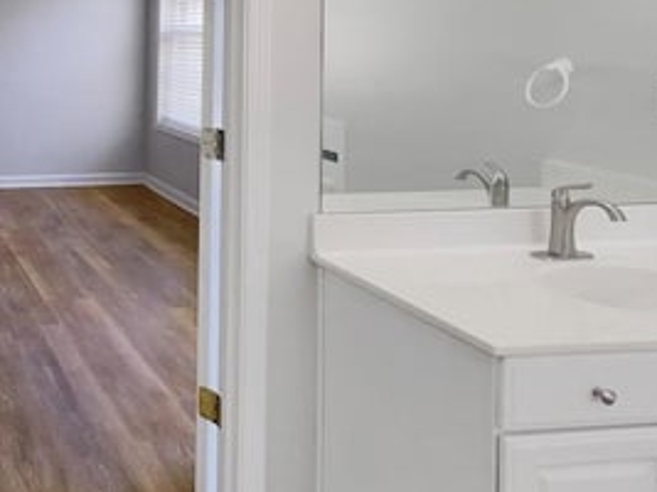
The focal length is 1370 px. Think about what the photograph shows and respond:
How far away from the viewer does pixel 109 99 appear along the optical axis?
11.2 meters

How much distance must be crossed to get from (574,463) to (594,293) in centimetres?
75

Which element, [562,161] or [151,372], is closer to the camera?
[562,161]

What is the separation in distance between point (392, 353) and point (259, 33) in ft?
2.73

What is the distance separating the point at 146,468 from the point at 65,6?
7650 mm

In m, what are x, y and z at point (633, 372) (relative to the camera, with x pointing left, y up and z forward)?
(-0.51, -0.21, 2.34)

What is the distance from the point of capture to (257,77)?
122 inches

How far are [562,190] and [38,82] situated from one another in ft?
28.0

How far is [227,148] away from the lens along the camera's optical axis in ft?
10.5

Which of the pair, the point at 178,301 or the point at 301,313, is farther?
the point at 178,301

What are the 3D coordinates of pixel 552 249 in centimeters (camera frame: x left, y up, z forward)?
(-49, -1, 311)

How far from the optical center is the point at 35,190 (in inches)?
431

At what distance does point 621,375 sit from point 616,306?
0.70 meters

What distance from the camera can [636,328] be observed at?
2.43 meters

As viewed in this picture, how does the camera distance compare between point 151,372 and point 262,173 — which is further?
point 151,372

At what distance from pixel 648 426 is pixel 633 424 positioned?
28 millimetres

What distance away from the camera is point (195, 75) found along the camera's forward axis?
10.2 m

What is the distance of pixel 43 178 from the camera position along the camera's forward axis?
440 inches

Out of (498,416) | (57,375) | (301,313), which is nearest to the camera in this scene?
(498,416)

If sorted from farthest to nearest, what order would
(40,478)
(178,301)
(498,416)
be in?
(178,301), (40,478), (498,416)

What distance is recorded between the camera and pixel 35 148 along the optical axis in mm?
11110

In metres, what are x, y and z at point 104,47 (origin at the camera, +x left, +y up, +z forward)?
(1.84, 1.63, 11.19)

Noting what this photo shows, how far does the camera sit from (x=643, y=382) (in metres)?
2.35
